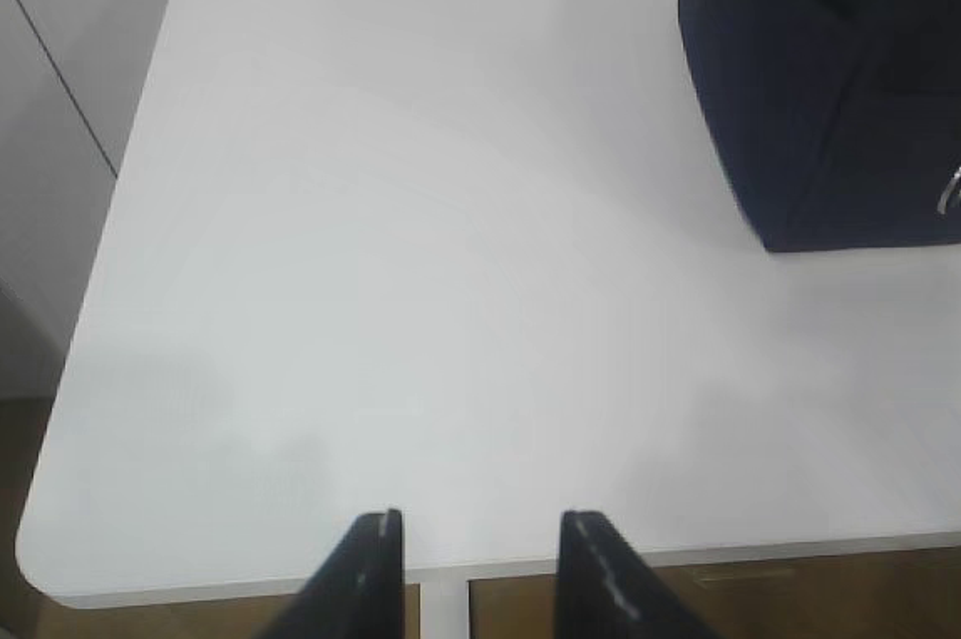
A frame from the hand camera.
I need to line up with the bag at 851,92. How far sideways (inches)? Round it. Should be 6 in to the right.
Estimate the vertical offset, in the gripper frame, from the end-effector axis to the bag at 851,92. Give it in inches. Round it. You need 2 in up.
